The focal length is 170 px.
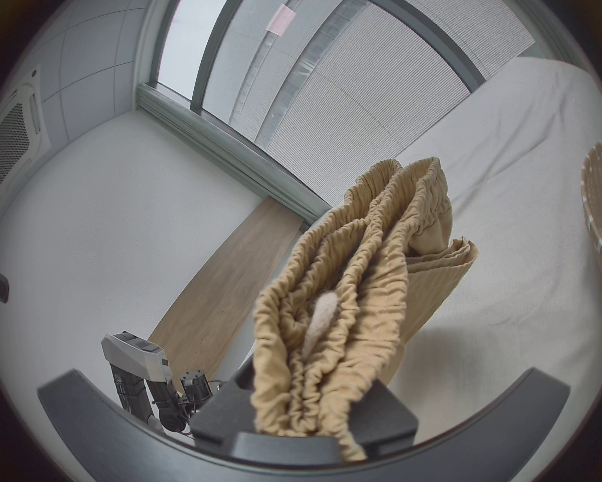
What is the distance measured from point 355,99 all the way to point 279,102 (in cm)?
53.1

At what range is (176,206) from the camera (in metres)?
1.04

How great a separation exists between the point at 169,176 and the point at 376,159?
1582 mm

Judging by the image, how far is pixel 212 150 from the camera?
1.22 m

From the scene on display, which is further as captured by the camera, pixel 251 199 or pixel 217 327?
pixel 251 199

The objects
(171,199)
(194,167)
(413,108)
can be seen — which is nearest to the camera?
(413,108)

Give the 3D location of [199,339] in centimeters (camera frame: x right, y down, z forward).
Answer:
(-54.5, 53.0, 73.2)

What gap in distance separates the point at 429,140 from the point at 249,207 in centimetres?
130.7

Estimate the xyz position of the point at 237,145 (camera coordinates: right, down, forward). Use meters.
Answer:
(-0.504, -0.751, 1.161)

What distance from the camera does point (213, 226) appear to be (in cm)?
113.1

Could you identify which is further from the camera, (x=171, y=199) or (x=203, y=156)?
(x=203, y=156)

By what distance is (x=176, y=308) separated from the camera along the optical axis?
74.8 cm

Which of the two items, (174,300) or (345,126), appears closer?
(174,300)

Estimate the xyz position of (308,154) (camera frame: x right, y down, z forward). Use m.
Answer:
(0.054, -0.653, 1.178)

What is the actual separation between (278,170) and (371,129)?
28.80 inches

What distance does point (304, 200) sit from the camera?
1.33 metres

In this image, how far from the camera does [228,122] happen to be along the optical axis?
120.7 centimetres

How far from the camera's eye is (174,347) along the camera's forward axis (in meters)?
0.65

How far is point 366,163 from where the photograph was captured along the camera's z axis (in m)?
1.04

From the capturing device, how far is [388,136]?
2.856 feet

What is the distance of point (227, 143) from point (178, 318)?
126.8 centimetres

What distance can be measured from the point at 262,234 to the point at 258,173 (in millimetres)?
498

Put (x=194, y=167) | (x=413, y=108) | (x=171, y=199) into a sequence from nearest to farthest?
(x=413, y=108) < (x=171, y=199) < (x=194, y=167)
